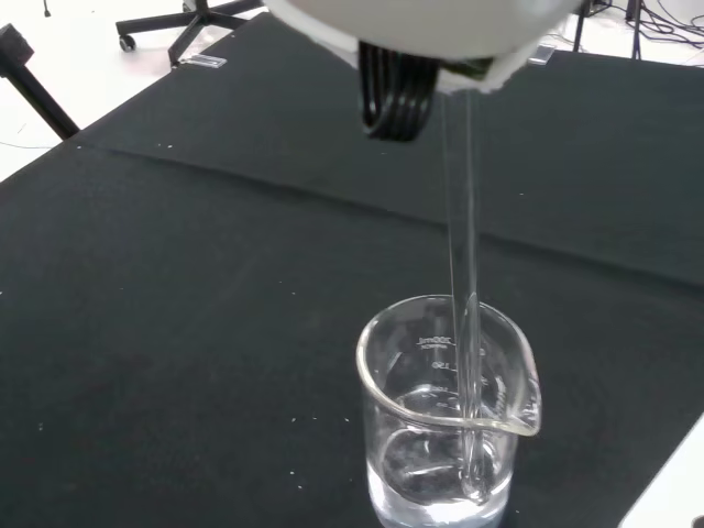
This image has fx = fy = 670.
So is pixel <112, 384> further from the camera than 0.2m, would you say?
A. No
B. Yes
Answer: B.
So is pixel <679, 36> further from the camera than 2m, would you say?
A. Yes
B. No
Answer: A.
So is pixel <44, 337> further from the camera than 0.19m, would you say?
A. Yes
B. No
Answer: A.
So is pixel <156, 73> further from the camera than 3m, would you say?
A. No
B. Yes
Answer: A.
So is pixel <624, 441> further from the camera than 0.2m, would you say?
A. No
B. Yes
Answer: B.
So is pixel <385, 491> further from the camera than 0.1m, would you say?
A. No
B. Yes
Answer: B.
